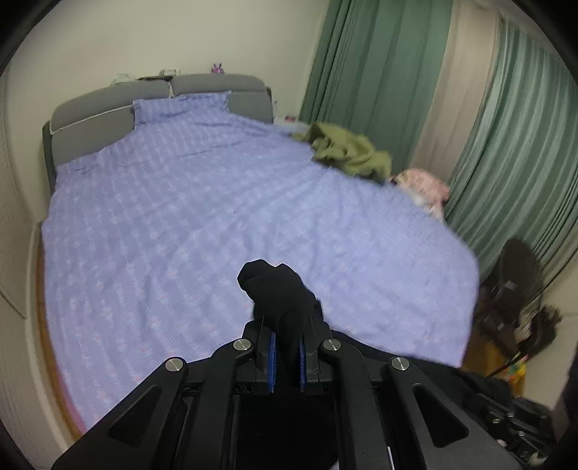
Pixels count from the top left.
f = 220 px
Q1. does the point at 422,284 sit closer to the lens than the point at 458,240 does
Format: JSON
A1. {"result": true}

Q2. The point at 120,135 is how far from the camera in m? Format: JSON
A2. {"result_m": 0.95}

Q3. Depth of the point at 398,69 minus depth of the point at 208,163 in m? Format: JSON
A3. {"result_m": 0.37}

